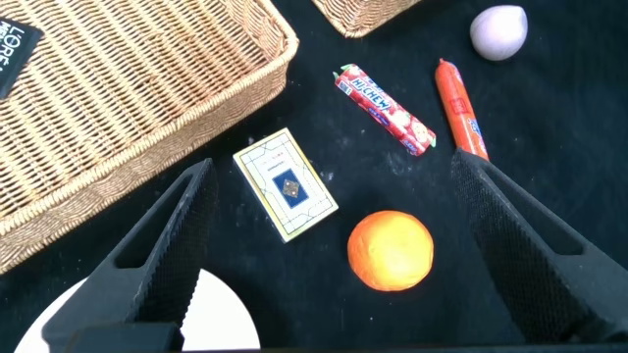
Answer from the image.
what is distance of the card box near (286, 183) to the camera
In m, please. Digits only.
0.299

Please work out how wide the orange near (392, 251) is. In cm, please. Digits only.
7.2

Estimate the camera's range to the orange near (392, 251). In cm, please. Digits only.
25.0

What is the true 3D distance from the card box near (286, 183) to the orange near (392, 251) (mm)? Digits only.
112

